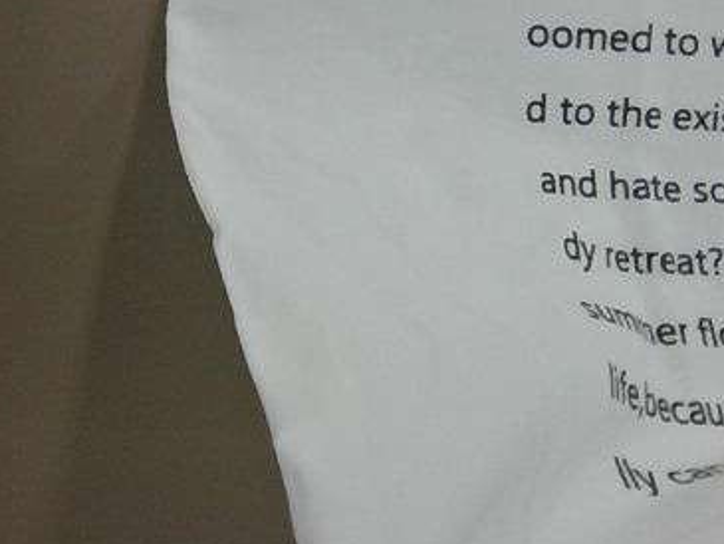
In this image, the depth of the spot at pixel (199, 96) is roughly 10.1 inches.
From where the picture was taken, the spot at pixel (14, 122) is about 9.8 inches away.
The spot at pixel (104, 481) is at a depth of 10.6 inches.
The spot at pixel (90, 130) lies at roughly 9.9 inches from the camera.
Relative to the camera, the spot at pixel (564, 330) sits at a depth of 10.9 inches.
